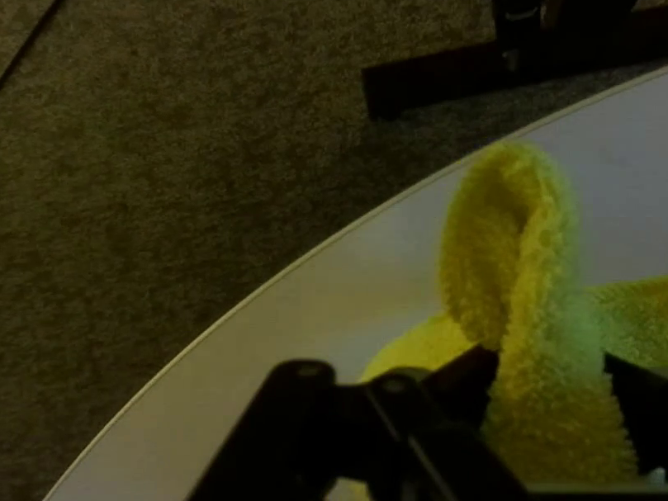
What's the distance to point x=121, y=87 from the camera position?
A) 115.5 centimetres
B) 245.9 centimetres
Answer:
A) 115.5 centimetres
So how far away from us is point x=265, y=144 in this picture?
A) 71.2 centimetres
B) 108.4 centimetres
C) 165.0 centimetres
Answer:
B) 108.4 centimetres
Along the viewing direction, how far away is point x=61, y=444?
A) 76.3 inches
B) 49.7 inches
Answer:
B) 49.7 inches
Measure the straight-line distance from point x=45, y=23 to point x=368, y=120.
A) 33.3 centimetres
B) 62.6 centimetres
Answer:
B) 62.6 centimetres
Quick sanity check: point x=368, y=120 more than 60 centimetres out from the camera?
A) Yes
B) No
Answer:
A) Yes
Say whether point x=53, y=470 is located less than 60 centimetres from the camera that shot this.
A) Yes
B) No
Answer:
B) No
